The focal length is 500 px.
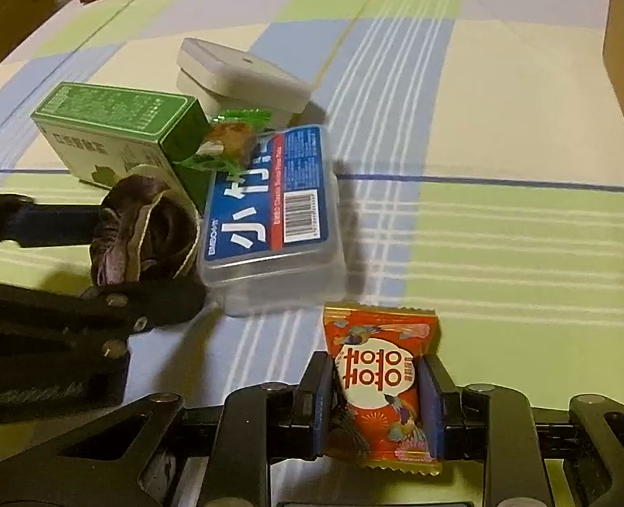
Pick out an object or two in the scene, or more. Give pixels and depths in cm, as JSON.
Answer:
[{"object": "checked tablecloth", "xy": [510, 219], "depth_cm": 20.5}, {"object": "red candy packet", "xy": [381, 386], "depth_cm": 13.3}]

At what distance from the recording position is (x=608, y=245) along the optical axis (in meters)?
0.185

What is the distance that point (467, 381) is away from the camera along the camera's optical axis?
0.164 m

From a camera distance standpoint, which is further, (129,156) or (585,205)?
(129,156)

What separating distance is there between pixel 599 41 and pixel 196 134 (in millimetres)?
275

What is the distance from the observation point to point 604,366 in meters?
0.153

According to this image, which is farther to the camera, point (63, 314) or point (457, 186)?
point (457, 186)

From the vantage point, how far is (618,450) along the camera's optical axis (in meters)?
0.063

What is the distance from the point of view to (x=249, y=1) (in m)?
0.412

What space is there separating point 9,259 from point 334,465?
221 mm

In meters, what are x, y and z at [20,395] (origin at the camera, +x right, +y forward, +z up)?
(-0.072, 0.104, -0.034)

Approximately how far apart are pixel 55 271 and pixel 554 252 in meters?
0.241

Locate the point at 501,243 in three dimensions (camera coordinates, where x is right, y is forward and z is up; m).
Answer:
(0.078, 0.197, 0.004)

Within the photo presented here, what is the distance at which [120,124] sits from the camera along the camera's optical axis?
0.218 m

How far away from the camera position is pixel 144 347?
20.0 cm

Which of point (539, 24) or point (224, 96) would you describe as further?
point (539, 24)

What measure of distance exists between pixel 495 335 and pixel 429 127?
12.6 cm

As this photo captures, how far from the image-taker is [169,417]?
85mm
